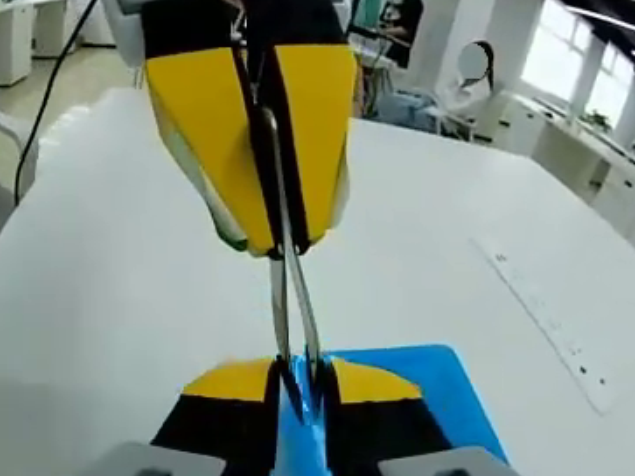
Measured from the camera, point (11, 161) is 140.9cm away.
Of point (508, 443) and point (560, 160), the more remote from the camera is point (560, 160).
Point (13, 60) sits 205.5cm from the camera.
Checking point (338, 55) against point (179, 186), the one with less depth is point (338, 55).
The z-distance from the camera to point (488, 186) is 71.0cm.
The direct distance between point (488, 186) and point (338, 55) works out to 72.0cm.
